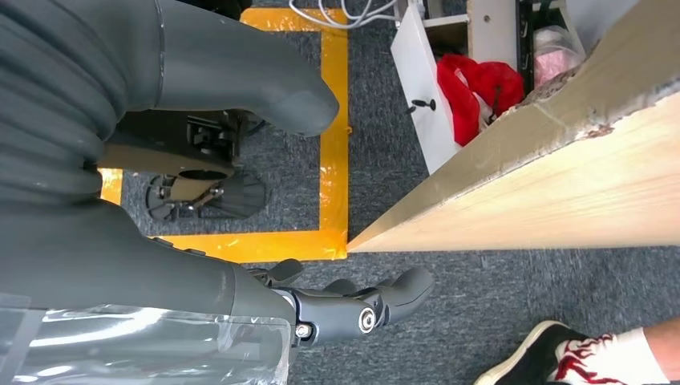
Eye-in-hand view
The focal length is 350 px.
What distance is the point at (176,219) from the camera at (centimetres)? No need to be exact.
It's roughly 81cm from the lens.
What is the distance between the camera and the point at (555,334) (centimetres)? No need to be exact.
Close to 74cm.
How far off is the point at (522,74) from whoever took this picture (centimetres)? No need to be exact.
I'd estimate 79cm.
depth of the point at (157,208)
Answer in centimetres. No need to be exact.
It's 80cm away.
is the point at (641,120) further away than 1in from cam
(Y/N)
Y
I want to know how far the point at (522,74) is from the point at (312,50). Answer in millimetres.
About 522mm apart.
